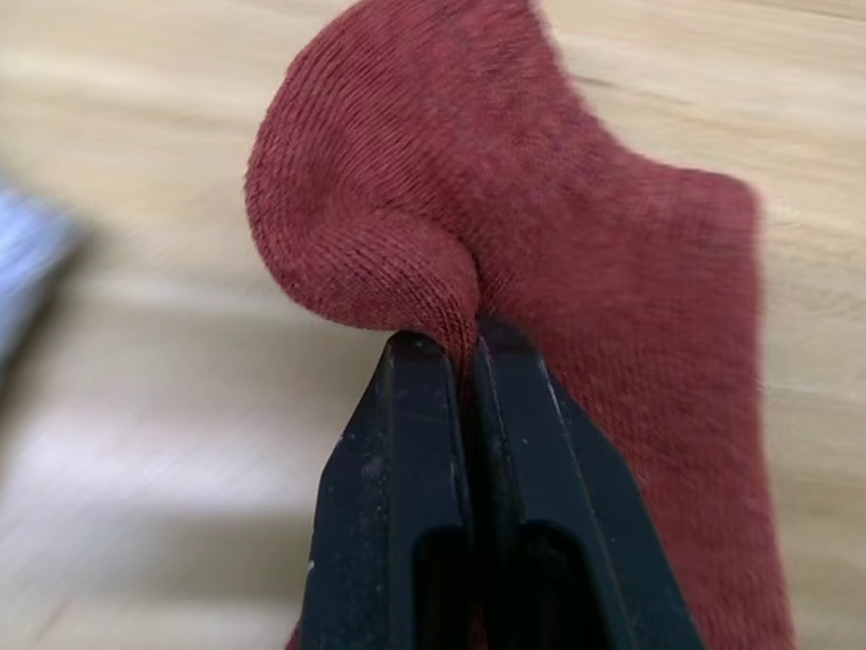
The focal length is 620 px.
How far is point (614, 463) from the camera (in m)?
0.07
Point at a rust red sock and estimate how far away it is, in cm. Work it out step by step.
Position in the image: (436, 183)
Edge pixels: (314, 40), (765, 485)
Size in pixels = √((765 − 314)² + (485 − 40)²) = 634 px
Actual size ≈ 9.7 cm
Distance from the camera = focal length × actual size / size in pixels = 620 × 9.7 / 634 = 9.5 cm
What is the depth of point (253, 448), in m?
0.12
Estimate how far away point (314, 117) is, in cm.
9.0
